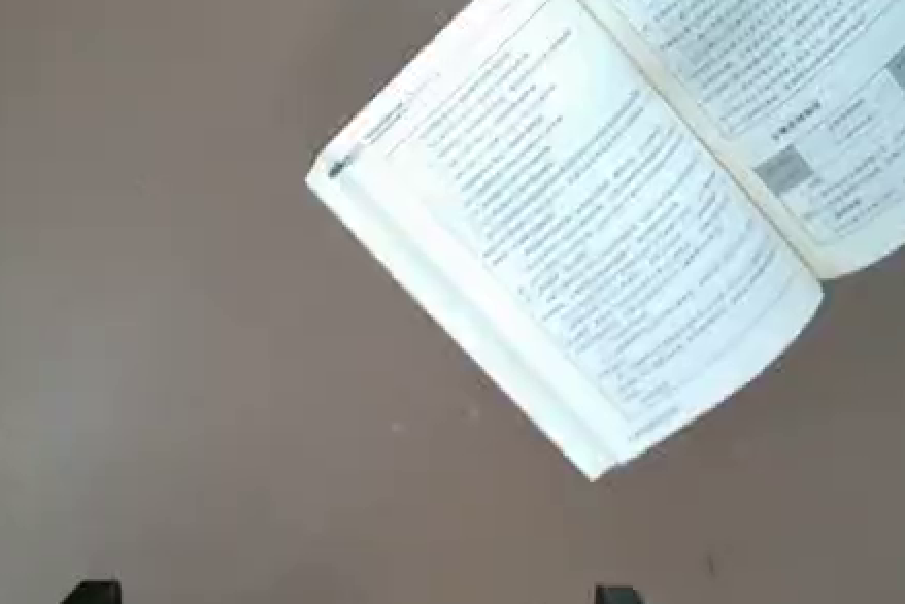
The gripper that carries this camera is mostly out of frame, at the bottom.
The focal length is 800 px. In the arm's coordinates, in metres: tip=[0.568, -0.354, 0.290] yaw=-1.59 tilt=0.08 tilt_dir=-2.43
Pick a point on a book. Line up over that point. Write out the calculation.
Book: at (761, 56)
Where the gripper would land: (372, 332)
Offset right in the picture ~ 0.194 m
Offset up in the picture ~ 0.142 m
Picture right, in the arm's axes = (cos(yaw), sin(yaw)) = (cos(-1.59), sin(-1.59)) = (-0.019, -1.000)
Picture up, in the arm's axes = (-sin(yaw), cos(yaw)) = (1.000, -0.019)
Move = offset right * picture right + offset up * picture up = 0.194 * (-0.019, -1.000) + 0.142 * (1.000, -0.019) = (0.138, -0.197) m
Goal = tip + move = (0.568, -0.354) + (0.138, -0.197) = (0.706, -0.551) m
Distance to move = sqrt(0.138**2 + (-0.197)**2) = 0.241 m
Lined up before the move (within 0.02 m)? 0.241 >= 0.02, so no
